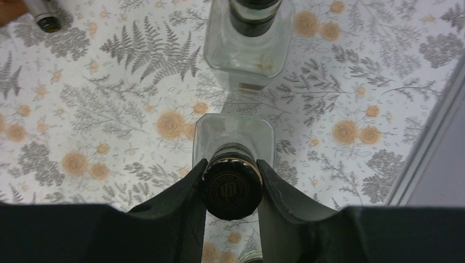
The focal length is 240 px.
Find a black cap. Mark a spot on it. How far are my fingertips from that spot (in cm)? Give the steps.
Where the fingertips would meet: at (233, 163), depth: about 14.9 cm
Black cap: at (49, 23), depth: about 33.5 cm
Forward = object depth - fingertip depth = 33.5 - 14.9 = 18.6 cm
Right of the fingertips: about -26.4 cm
Down from the fingertips: about -17.7 cm
Straight-line distance = sqrt(forward^2 + right^2 + down^2) = sqrt(18.6^2 + (-26.4)^2 + (-17.7)^2) = 36.8 cm
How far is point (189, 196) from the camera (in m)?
0.087
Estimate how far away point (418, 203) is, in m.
0.390
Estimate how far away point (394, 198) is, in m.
0.390
